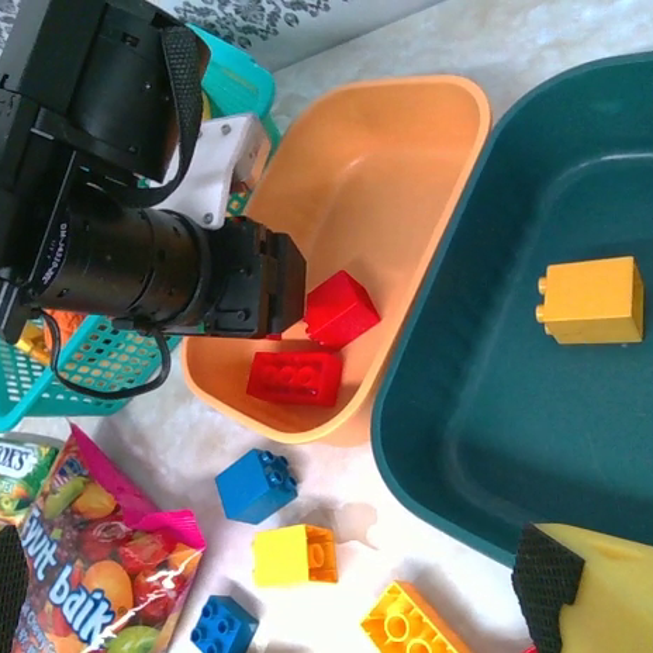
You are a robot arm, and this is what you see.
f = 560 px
- Is the blue brick at pixel (258, 484) or the orange tub at pixel (368, 175) located farther from the gripper's fingertips?
= orange tub
- The orange-yellow brick at pixel (404, 626) is where the orange tub at pixel (368, 175) needs to go. Does it have to move closer to the camera or farther from the camera?
= closer
- if the gripper stays where it is, does the orange-yellow brick at pixel (404, 626) have to go left to line up with it?
= yep
- Please state whether the orange-yellow brick at pixel (404, 626) is down or up from the blue brick at pixel (258, 484) in the image frame.
= down
